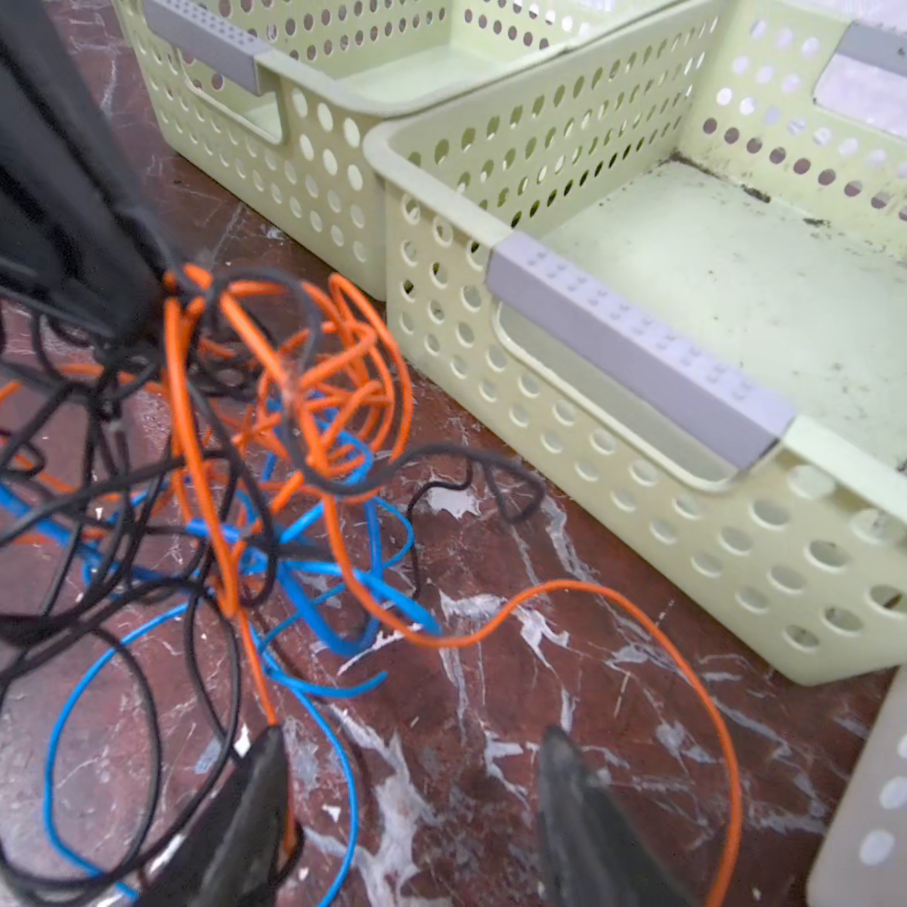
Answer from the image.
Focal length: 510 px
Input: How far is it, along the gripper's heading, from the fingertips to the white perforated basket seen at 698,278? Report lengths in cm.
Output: Approx. 21.7 cm
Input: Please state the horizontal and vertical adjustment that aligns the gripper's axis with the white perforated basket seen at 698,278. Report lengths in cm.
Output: 15.1 cm right / 4.7 cm up
